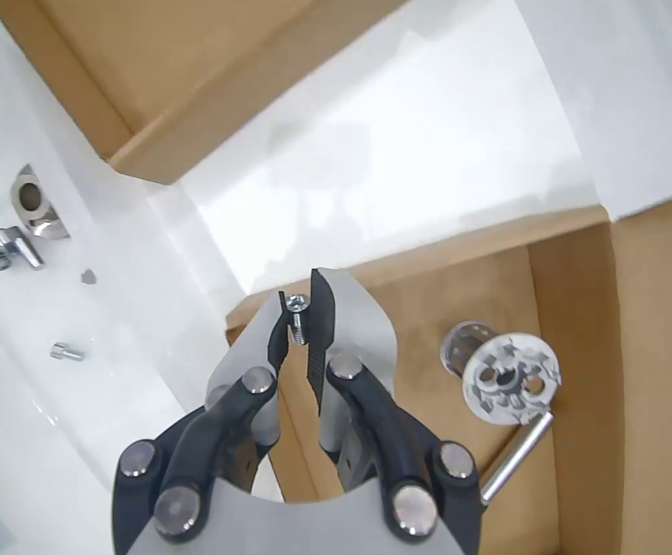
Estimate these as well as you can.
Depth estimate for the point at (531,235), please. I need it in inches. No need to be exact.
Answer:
approx. 6 inches
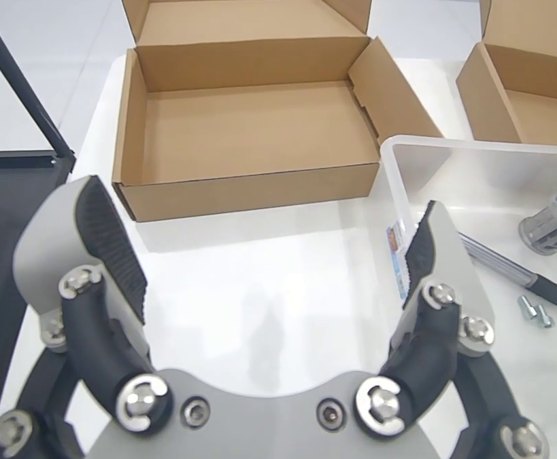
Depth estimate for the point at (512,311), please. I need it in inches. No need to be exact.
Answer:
approx. 13 inches
